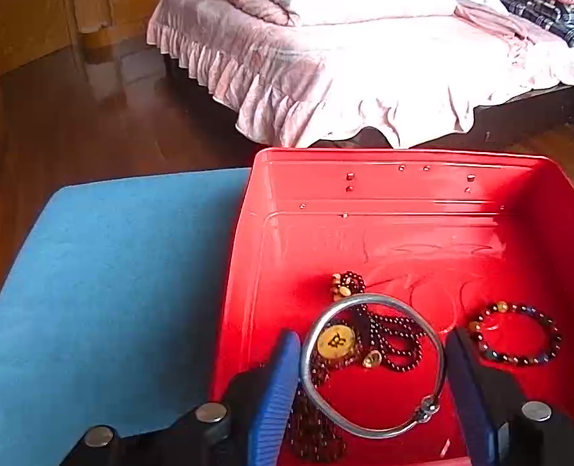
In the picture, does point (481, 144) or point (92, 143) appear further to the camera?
point (92, 143)

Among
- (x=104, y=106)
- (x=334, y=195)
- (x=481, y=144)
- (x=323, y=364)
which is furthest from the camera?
(x=104, y=106)

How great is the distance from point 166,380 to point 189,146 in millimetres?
1345

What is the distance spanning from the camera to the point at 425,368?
22.5 cm

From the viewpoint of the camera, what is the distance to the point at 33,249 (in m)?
0.327

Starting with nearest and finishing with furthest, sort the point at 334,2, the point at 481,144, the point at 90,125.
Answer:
1. the point at 334,2
2. the point at 481,144
3. the point at 90,125

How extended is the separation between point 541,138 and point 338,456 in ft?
5.361

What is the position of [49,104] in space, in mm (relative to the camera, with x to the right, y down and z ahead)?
(-1485, -749, 1983)

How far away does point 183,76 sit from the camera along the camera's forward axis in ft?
6.434

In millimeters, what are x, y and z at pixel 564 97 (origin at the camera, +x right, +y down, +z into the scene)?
(1112, -580, 1260)

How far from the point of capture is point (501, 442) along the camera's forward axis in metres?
0.062

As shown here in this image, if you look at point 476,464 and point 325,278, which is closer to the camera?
point 476,464

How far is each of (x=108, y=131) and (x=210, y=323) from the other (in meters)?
1.661

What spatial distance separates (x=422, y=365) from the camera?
0.227 metres

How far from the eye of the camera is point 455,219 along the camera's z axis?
316 mm

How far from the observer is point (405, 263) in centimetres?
28.7

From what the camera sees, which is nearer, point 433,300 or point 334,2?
point 433,300

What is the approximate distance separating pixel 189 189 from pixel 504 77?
3.583 feet

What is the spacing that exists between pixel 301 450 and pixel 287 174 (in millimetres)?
198

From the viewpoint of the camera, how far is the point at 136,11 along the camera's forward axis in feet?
8.496

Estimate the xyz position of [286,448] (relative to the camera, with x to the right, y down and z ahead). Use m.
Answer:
(-0.006, 0.117, 0.193)

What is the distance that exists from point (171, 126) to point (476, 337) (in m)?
1.604

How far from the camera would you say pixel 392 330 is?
23.7 cm
